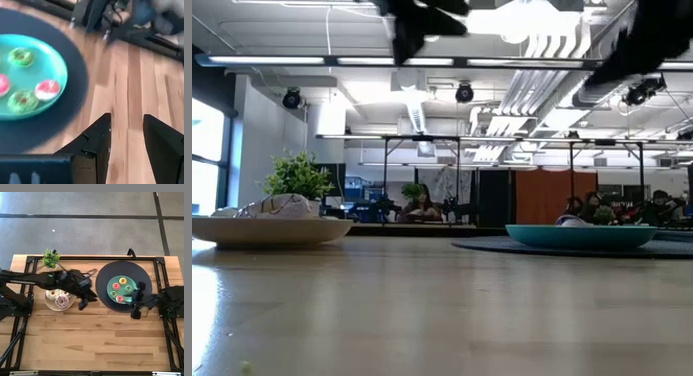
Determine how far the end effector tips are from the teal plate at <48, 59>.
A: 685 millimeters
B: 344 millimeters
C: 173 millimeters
B
